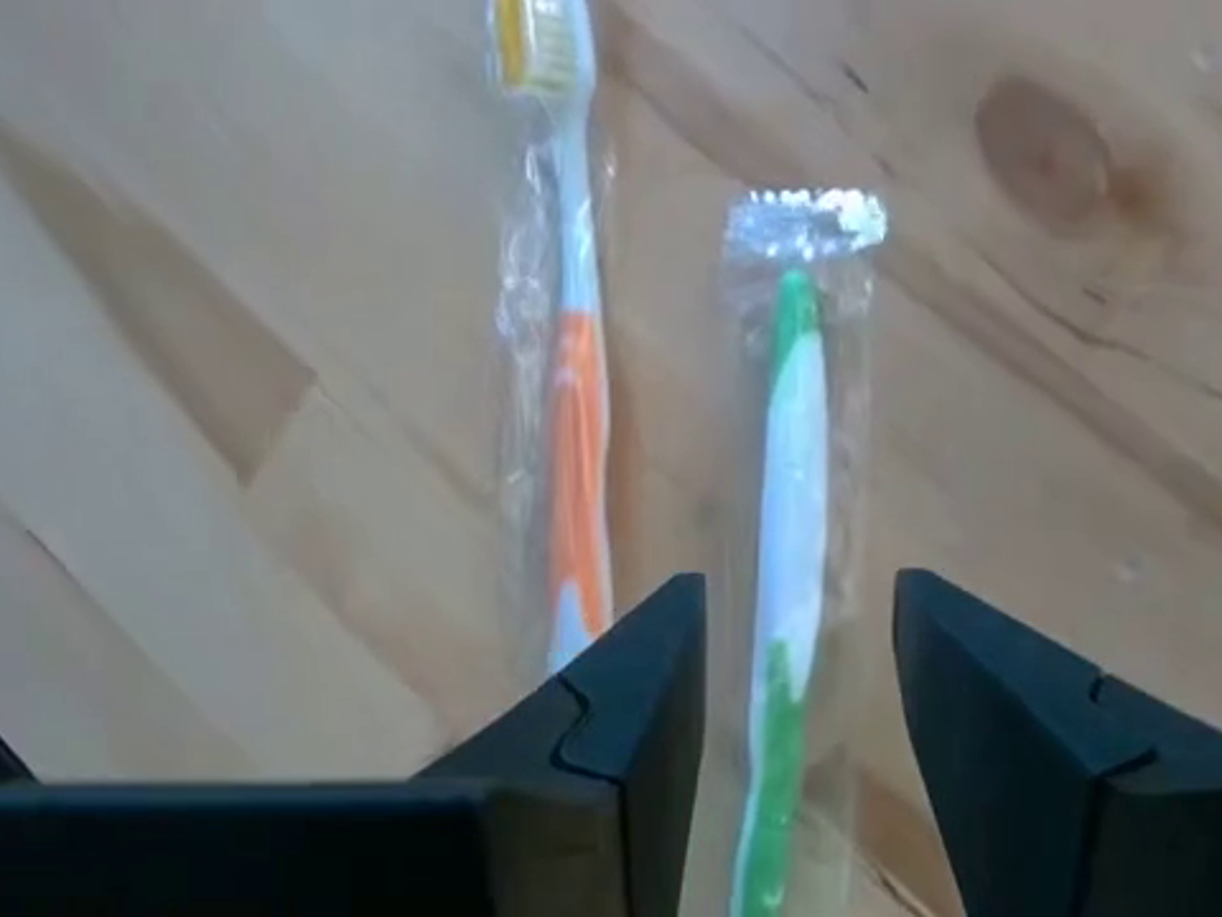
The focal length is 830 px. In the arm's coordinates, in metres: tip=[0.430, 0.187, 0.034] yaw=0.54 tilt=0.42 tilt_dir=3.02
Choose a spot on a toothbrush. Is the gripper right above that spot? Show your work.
Toothbrush: pixel (800, 416)
Where the gripper would land: (868, 545)
Offset right in the image: about -0.011 m
Offset up in the image: about 0.023 m
Image right, in the arm's axes = (cos(yaw), sin(yaw)) = (cos(0.54), sin(0.54)) = (0.858, 0.514)
Image up, in the arm's axes = (-sin(yaw), cos(yaw)) = (-0.514, 0.858)
Move = offset right * image right + offset up * image up = -0.011 * (0.858, 0.514) + 0.023 * (-0.514, 0.858) = (-0.021, 0.014) m
New position = tip + move = (0.430, 0.187) + (-0.021, 0.014) = (0.409, 0.201) m
Length of the move = sqrt((-0.021)^2 + 0.014^2) = 0.025 m
Lined up (within 0.02 m)? 0.025 >= 0.02, so no
